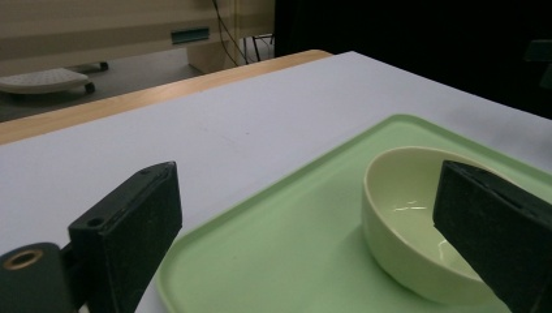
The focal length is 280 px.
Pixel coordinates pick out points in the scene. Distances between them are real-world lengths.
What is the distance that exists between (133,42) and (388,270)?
54.00 inches

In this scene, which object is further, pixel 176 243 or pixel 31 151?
pixel 31 151

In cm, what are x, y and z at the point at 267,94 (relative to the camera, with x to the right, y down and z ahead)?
(-1.4, -9.6, 43.9)

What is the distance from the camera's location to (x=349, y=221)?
25.1cm

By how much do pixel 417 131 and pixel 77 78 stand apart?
5.428 ft

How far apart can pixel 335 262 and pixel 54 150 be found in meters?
0.30

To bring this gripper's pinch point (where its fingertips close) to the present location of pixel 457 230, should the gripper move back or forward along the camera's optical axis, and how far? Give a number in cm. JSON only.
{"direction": "back", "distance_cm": 2.9}

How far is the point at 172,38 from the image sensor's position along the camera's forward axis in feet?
4.36

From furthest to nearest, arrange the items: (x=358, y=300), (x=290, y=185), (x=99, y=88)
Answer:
(x=99, y=88)
(x=290, y=185)
(x=358, y=300)

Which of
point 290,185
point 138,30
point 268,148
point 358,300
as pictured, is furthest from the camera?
point 138,30

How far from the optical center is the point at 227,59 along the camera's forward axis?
162.8cm

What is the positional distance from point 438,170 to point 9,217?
0.35 meters

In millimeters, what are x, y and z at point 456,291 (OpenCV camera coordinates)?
(104, 78, 162)

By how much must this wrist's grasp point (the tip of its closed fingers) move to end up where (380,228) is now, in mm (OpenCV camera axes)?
(56, 38, 63)

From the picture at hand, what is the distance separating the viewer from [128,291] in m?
0.06

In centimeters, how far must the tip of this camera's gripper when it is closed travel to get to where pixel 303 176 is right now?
17.6

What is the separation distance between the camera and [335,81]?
0.50 m

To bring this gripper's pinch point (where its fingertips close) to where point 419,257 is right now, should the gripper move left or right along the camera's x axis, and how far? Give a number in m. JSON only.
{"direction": "right", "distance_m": 0.072}

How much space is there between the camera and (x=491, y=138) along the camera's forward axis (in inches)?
15.24

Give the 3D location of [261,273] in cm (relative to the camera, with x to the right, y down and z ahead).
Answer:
(-1.1, 8.5, 20.5)

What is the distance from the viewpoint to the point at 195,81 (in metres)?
0.50

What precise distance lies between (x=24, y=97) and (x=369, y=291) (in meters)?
1.90

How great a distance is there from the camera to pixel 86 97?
1508mm

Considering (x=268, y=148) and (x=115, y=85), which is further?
(x=115, y=85)

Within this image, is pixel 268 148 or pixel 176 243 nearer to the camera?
pixel 176 243

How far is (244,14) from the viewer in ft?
4.93

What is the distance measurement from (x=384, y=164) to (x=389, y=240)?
76 mm
